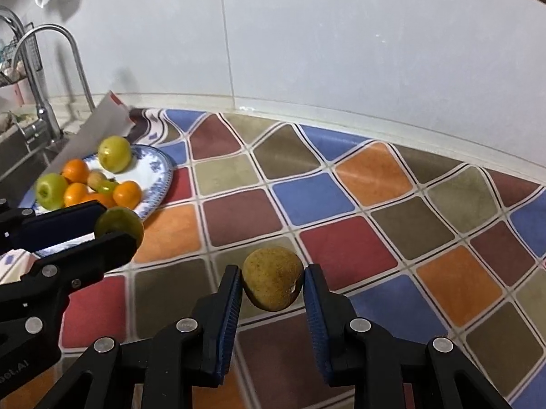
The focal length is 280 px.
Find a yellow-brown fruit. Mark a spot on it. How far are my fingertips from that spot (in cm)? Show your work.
Where the fingertips would meet: at (274, 274), depth ≈ 12.9 cm
Yellow-brown fruit: at (272, 278), depth ≈ 10.7 cm
Ahead = object depth - fingertip depth = 10.7 - 12.9 = -2.2 cm
Right of the fingertips ≈ -0.1 cm
Down from the fingertips ≈ -0.5 cm
Distance = √(ahead² + right² + down²) = √((-2.2)² + (-0.1)² + (-0.5)²) = 2.3 cm
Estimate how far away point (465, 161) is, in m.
0.248
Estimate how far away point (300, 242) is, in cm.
24.3
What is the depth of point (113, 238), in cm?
11.3
